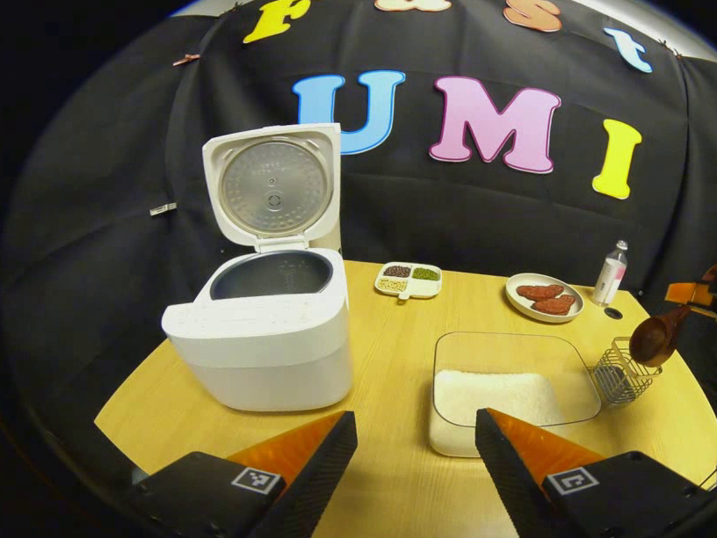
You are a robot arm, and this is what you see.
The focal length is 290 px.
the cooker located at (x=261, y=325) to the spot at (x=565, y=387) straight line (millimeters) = 435
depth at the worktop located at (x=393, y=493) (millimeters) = 225
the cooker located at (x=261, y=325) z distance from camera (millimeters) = 264
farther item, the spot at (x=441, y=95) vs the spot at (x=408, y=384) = spot at (x=441, y=95)
